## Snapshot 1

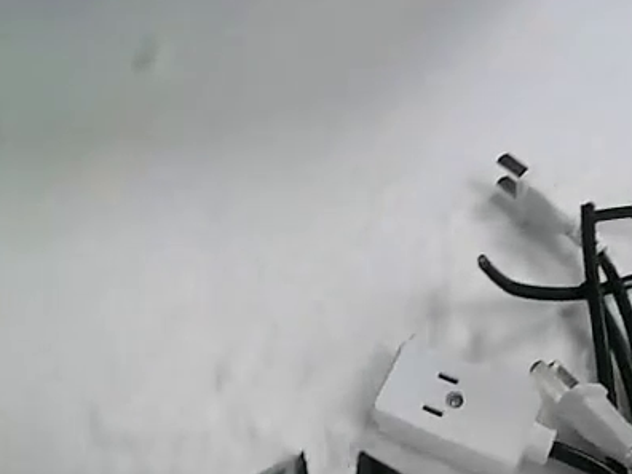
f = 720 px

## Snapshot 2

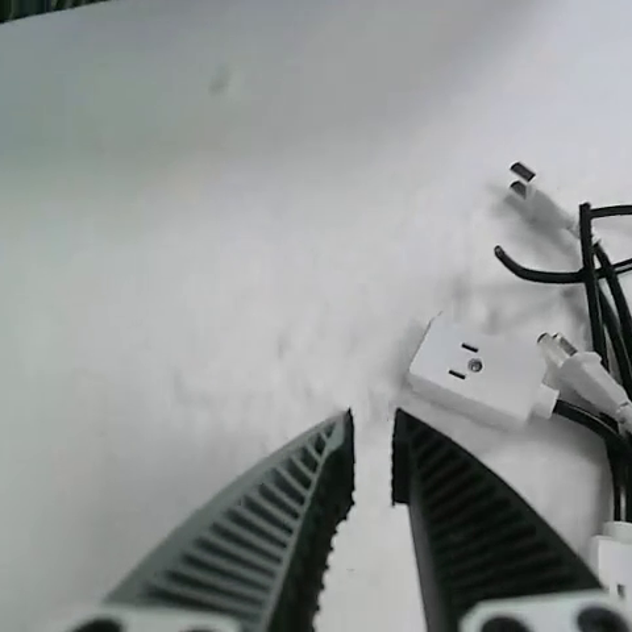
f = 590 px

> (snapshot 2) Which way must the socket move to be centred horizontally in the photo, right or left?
Left
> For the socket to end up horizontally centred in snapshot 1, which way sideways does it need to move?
Left
